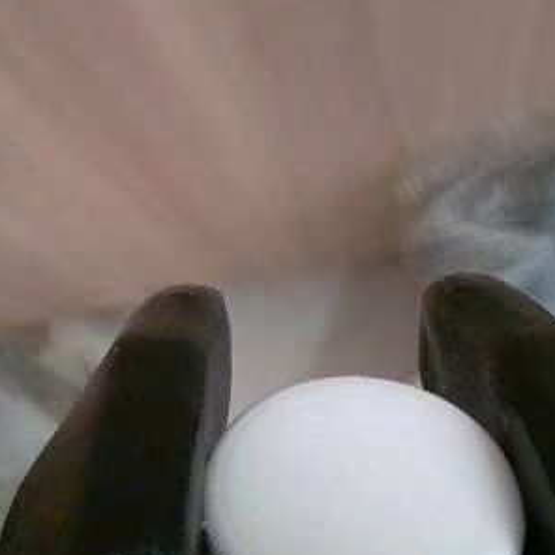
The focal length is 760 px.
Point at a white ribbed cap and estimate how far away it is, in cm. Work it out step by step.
Location: (362, 533)
Opposite edges: (209, 539), (524, 539)
Size in the image = 524 - 209 = 315 px
Actual size ~ 2.6 cm
Depth = focal length * actual size / size in the image = 760 * 2.6 / 315 = 6.3 cm
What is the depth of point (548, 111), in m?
0.419
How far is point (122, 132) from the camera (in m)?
0.347
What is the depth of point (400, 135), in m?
0.418
